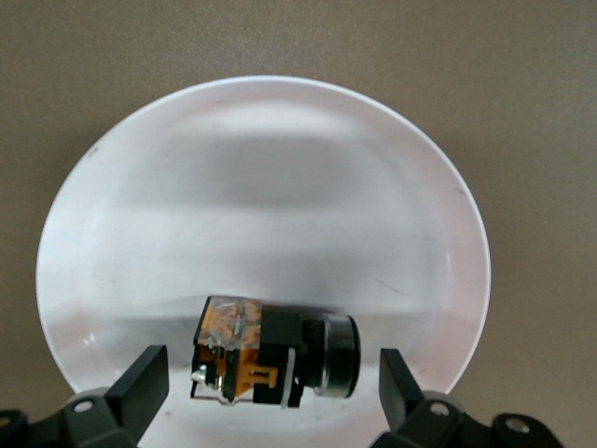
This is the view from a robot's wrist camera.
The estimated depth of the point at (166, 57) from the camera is 14 cm.
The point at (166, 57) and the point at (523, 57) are 14 cm apart.
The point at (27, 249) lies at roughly 15 cm from the camera.
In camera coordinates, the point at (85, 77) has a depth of 14 cm.
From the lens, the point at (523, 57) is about 14 cm away.
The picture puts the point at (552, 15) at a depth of 14 cm.
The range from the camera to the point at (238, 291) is 17 cm.
